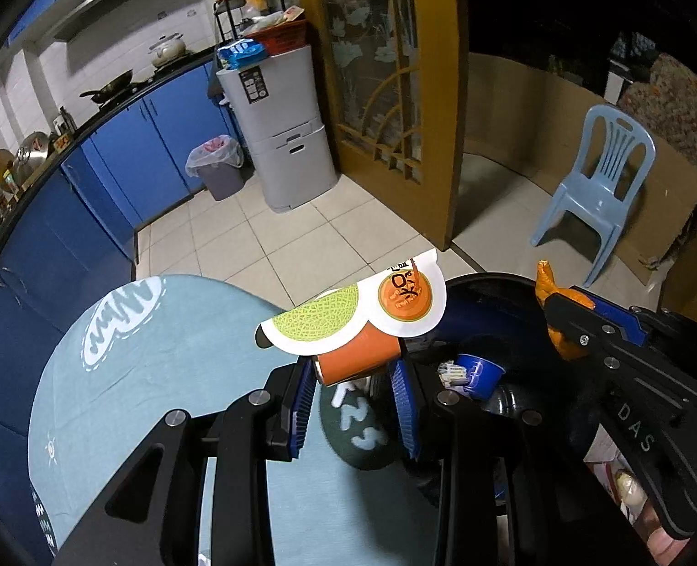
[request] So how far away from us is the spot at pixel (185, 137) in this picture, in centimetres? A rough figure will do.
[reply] 122cm
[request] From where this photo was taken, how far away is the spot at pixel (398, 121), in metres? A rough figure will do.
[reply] 0.78m
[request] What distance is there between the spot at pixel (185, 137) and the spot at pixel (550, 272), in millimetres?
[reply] 1695mm
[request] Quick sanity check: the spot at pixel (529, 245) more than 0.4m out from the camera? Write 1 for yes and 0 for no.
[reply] 1
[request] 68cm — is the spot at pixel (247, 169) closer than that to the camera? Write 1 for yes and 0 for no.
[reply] 0
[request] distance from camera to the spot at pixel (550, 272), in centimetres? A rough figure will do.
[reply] 13cm
